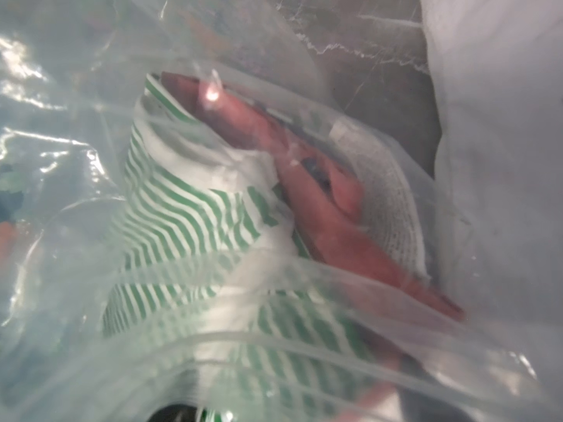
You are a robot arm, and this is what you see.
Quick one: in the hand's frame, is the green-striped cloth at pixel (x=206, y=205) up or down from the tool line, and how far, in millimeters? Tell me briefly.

Move 56 mm up.

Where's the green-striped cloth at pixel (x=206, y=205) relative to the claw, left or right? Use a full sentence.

To bring the tool in line with the green-striped cloth at pixel (x=206, y=205), nudge it left.

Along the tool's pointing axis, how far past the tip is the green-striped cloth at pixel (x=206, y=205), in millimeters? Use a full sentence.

In the gripper's forward direction, the gap from the tips to the green-striped cloth at pixel (x=206, y=205) measures 16 mm.

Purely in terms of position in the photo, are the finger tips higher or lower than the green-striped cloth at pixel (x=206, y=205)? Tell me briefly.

The finger tips are lower in the photo.

